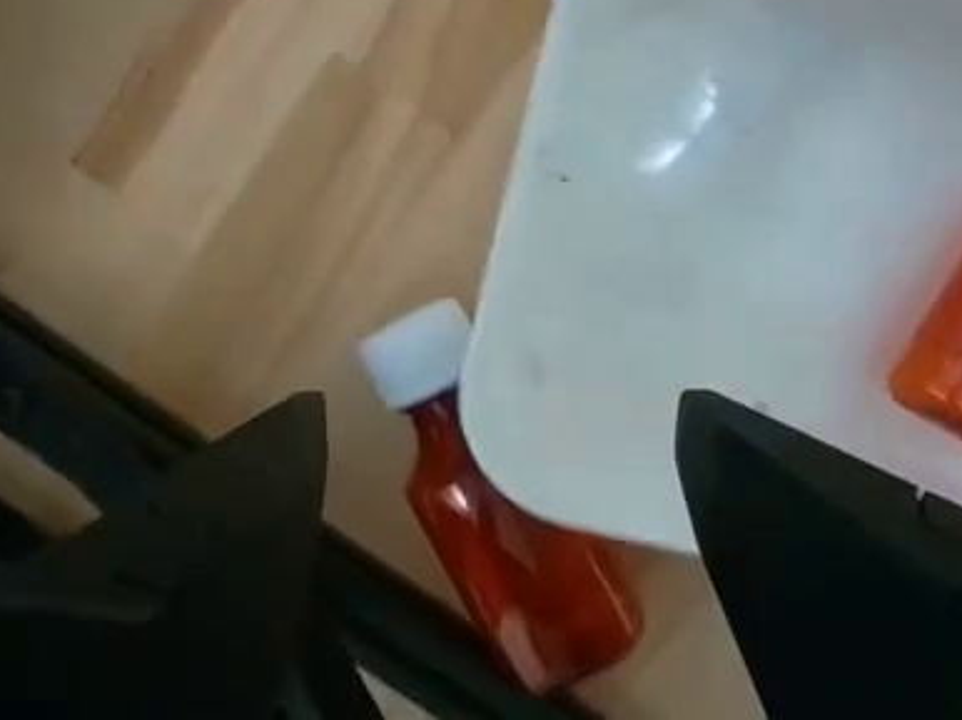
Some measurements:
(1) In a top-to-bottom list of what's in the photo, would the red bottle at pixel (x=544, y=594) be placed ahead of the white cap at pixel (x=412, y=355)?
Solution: No.
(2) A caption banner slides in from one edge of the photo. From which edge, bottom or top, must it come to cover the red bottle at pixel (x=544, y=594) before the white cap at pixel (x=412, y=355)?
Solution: Bottom.
